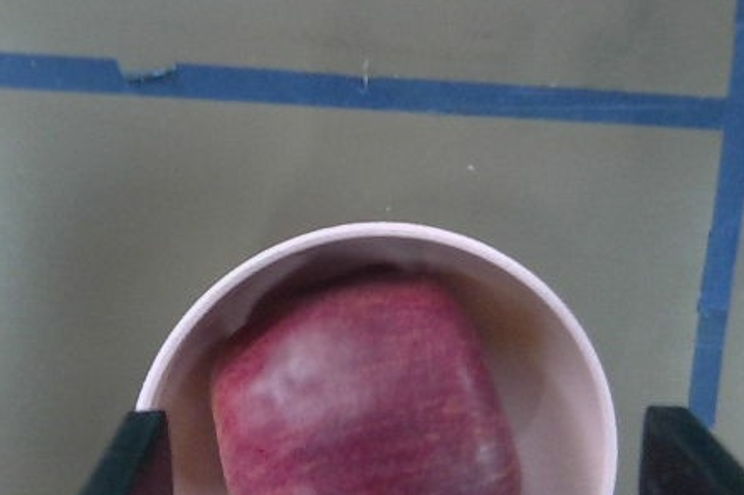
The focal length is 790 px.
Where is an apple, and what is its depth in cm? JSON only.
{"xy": [372, 462], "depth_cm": 17.7}
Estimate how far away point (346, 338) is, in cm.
18.3
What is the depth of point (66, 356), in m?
0.234
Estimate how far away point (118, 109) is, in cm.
22.6
